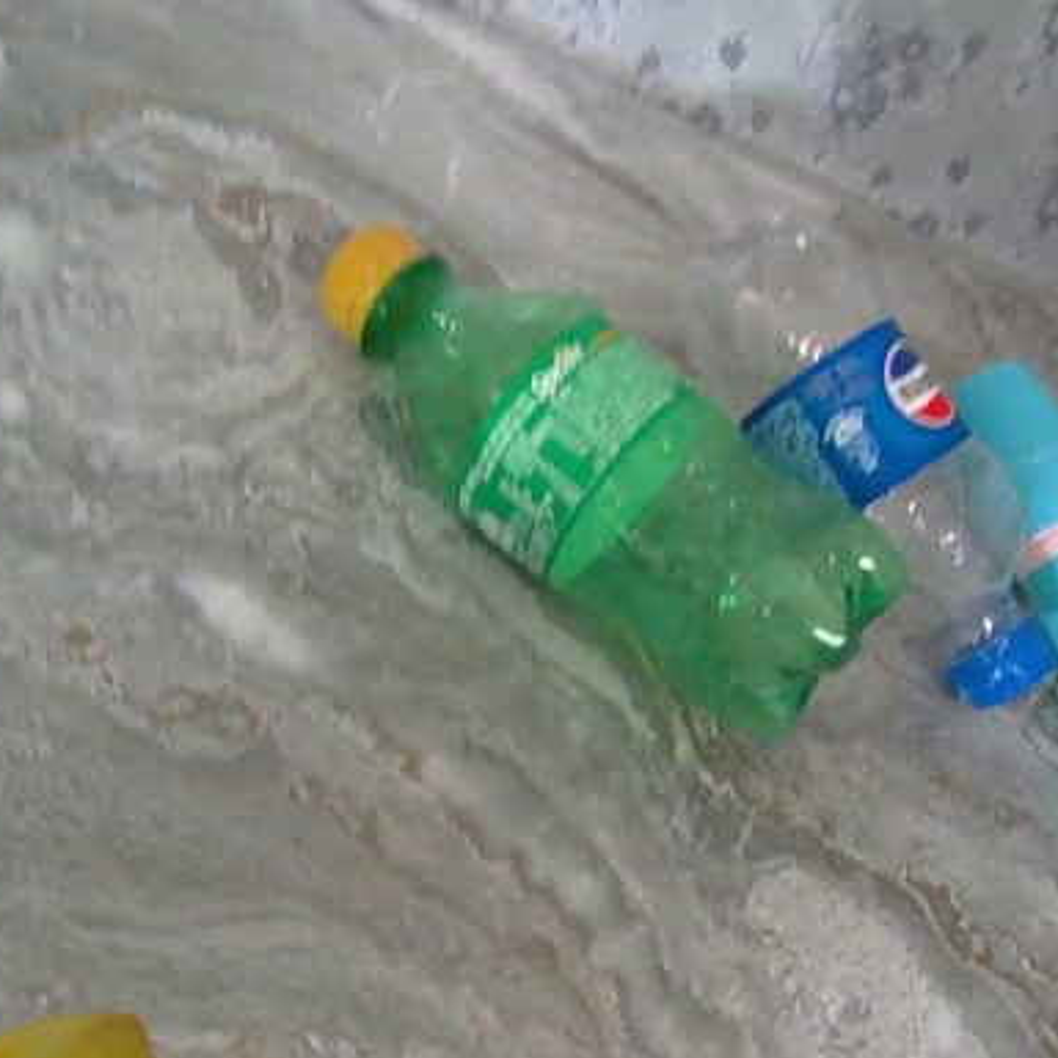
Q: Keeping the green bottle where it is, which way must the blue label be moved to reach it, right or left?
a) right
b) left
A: b
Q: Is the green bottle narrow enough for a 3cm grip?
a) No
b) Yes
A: a
